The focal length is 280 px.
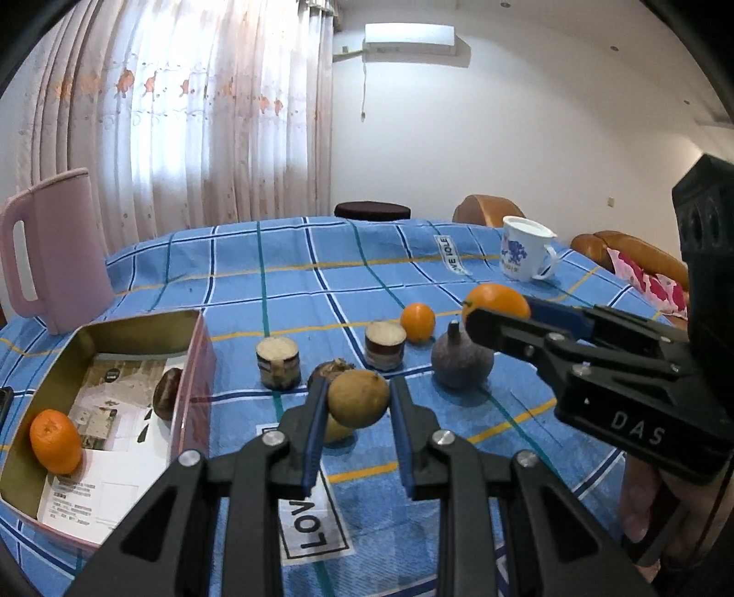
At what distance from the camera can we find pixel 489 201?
1.378m

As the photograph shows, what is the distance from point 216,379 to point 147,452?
0.088 meters

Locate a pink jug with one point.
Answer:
(50, 248)

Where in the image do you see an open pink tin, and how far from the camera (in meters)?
(197, 362), 0.170 meters

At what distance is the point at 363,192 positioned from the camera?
245.6 centimetres

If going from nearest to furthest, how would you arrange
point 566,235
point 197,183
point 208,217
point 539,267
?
point 539,267
point 197,183
point 208,217
point 566,235

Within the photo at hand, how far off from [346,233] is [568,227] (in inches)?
107.73

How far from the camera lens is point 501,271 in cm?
46.4

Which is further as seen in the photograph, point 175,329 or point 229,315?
point 229,315

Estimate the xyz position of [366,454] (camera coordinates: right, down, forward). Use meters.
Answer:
(0.005, 0.087, 0.158)

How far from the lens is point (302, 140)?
1.820m

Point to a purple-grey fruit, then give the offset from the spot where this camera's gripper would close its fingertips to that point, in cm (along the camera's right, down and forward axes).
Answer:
[460,362], offset (7.4, 0.0, 6.2)

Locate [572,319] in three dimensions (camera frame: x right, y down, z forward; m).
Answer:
(0.119, 0.003, 0.123)

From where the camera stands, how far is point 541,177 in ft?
6.470

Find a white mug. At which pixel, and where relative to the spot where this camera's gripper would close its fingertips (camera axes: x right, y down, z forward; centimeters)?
[525, 248], offset (27.9, -14.5, 27.2)

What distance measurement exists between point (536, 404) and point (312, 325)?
0.736ft

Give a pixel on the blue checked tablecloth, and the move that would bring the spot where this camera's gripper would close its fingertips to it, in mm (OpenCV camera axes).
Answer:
(285, 285), offset (-97, -73, 231)

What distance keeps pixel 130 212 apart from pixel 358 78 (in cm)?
230.8

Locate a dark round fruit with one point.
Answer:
[332,369]

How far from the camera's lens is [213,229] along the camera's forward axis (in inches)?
16.20

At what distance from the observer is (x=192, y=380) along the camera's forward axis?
0.152 meters

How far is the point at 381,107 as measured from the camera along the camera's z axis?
2034mm

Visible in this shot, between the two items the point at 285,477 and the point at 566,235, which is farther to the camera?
the point at 566,235
